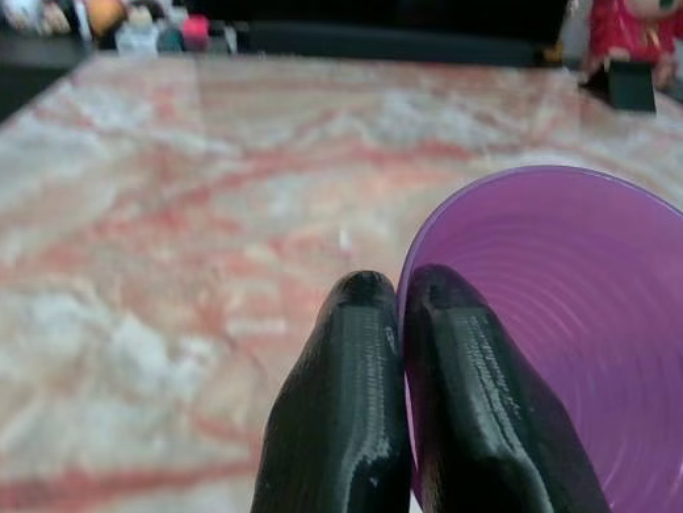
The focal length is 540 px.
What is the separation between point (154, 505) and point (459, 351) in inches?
7.81

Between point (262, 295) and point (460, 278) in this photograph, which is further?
point (262, 295)

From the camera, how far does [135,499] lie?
0.725 feet

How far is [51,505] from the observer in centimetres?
21.8

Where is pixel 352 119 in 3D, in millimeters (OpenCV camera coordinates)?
(12, -155, 600)

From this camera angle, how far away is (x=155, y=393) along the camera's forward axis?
0.267 meters

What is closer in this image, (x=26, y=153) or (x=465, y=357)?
(x=465, y=357)

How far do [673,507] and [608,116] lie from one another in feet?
2.209

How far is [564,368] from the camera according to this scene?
0.139m

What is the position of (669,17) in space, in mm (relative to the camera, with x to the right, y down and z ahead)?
(850, -619, 1337)

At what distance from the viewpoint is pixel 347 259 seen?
0.370m

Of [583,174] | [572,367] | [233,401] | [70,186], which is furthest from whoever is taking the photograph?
[70,186]

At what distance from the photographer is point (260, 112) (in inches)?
23.86

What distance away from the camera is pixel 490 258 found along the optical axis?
13.3cm

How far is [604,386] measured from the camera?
130mm

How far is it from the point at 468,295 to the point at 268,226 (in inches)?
13.06

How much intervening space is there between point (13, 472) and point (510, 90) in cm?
71.8

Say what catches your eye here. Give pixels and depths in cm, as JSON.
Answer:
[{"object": "purple cup", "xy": [589, 355], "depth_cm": 13.4}]
